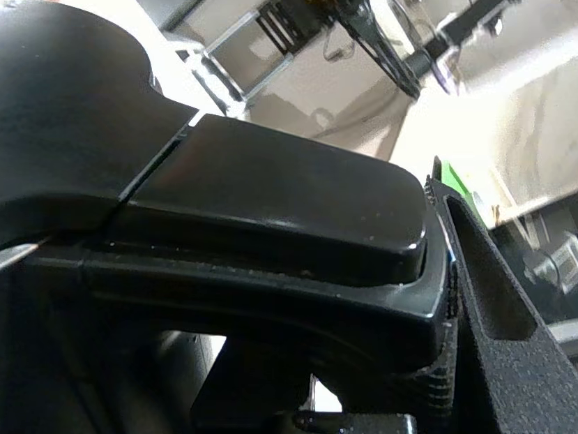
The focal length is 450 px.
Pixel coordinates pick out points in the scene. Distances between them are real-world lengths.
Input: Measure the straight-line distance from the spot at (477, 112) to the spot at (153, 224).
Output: 148.1 cm.
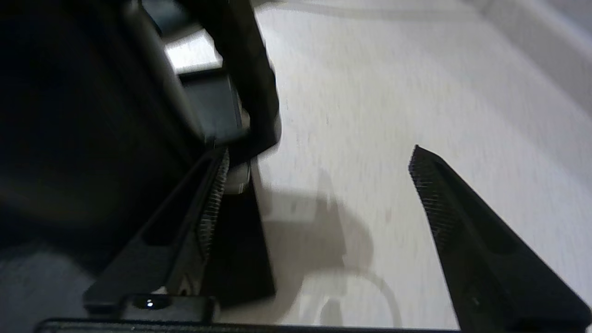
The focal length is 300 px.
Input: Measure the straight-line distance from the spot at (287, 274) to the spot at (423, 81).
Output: 26.2 cm.
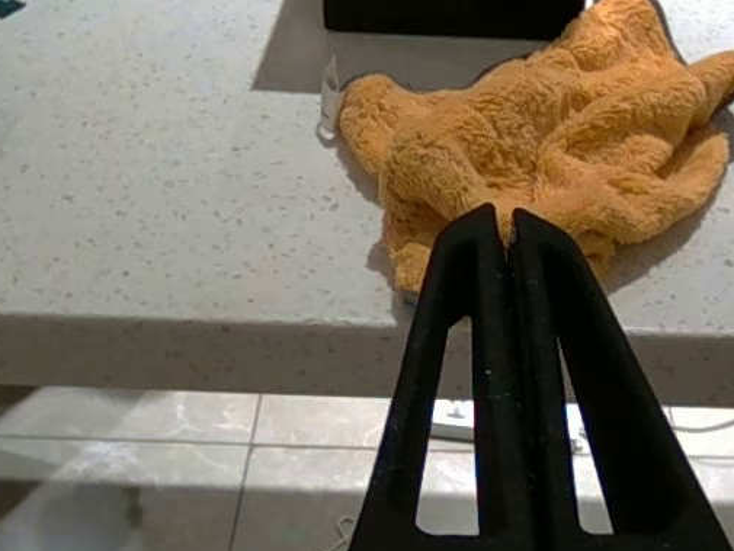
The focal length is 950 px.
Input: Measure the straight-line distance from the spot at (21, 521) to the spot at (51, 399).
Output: 20.9 cm.
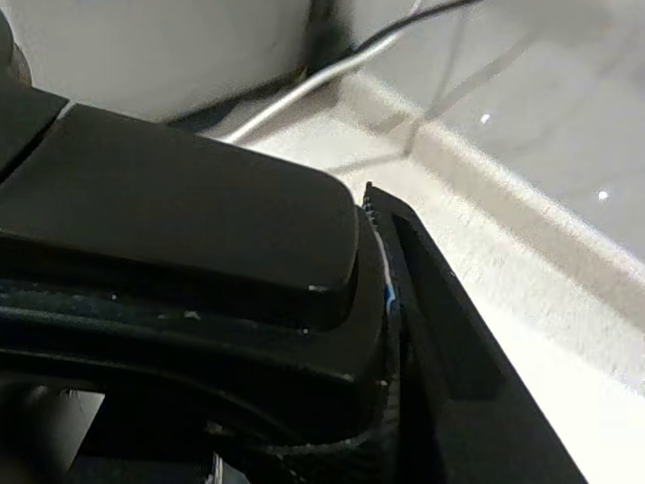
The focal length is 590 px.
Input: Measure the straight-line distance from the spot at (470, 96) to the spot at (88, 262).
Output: 56.6 cm.
